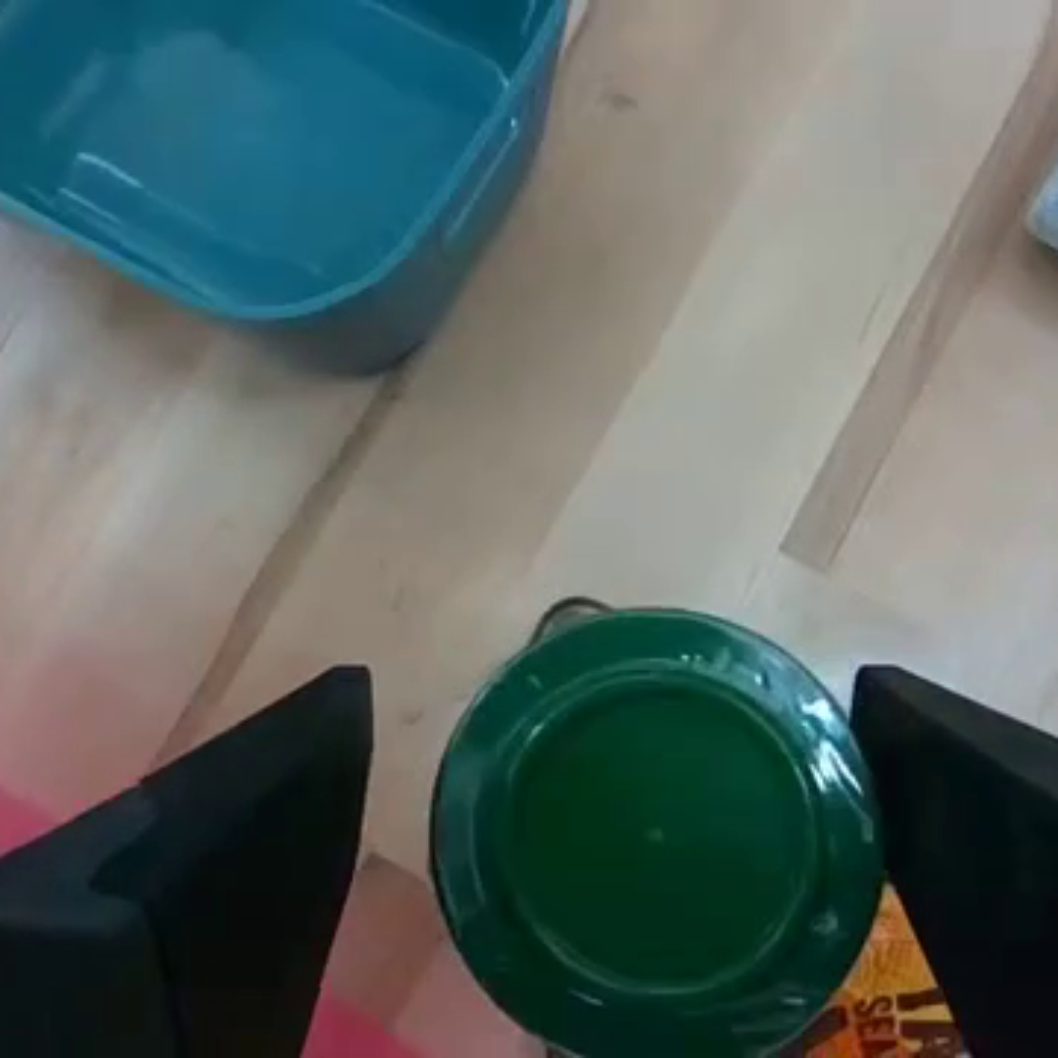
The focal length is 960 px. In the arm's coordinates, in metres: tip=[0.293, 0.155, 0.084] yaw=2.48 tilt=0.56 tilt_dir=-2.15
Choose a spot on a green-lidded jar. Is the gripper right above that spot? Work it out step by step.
Green-lidded jar: at (659, 833)
Going straight down, the gripper lands at: (616, 704)
Offset right in the picture: about 0.003 m
Offset up in the picture: about -0.013 m
Picture right, in the arm's axes = (cos(yaw), sin(yaw)) = (cos(2.48), sin(2.48)) = (-0.789, 0.614)
Picture up, in the arm's axes = (-sin(yaw), cos(yaw)) = (-0.614, -0.789)
Move = offset right * picture right + offset up * picture up = 0.003 * (-0.789, 0.614) + (-0.013) * (-0.614, -0.789) = (0.006, 0.012) m
New position = tip + move = (0.293, 0.155) + (0.006, 0.012) = (0.299, 0.167) m
Length of the move = sqrt(0.006^2 + 0.012^2) = 0.013 m
Lined up (within 0.02 m)? 0.013 < 0.02, so yes
